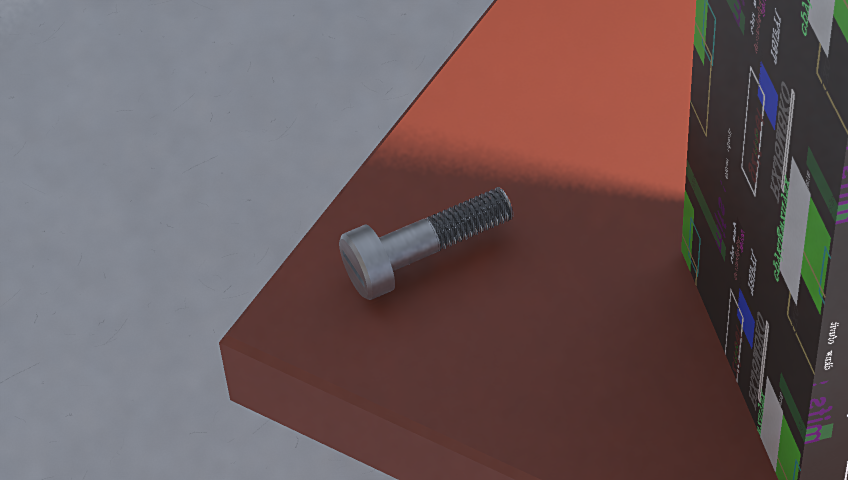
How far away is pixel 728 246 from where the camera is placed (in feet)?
1.79

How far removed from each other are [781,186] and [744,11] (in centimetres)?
3.9

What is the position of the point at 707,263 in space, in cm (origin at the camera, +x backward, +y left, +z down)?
(-57.1, -7.3, 0.6)

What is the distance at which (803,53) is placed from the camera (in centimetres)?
45.3

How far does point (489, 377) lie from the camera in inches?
22.59

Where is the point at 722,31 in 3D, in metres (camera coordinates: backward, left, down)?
(-0.509, -0.068, -0.048)

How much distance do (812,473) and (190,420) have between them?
85.9cm

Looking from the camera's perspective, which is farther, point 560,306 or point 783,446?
point 560,306

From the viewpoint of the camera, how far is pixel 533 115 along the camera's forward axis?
24.91 inches

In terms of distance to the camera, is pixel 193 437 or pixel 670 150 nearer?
pixel 670 150

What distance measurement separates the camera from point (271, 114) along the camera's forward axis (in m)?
1.51

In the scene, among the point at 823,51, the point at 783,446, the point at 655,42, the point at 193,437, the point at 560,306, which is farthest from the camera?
the point at 193,437

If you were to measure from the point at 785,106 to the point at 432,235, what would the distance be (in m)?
0.14

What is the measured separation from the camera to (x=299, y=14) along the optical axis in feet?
5.17

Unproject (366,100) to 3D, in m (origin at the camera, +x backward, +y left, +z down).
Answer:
(-1.519, 0.039, -0.095)

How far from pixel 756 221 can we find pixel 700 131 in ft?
0.13

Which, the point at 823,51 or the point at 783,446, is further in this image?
the point at 783,446

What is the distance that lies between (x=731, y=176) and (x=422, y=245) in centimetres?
9.5

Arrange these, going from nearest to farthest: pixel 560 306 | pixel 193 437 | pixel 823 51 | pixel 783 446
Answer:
pixel 823 51
pixel 783 446
pixel 560 306
pixel 193 437

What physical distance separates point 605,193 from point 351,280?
76mm

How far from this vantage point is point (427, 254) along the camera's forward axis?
23.25 inches

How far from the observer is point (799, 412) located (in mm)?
516

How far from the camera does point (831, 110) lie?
443 millimetres
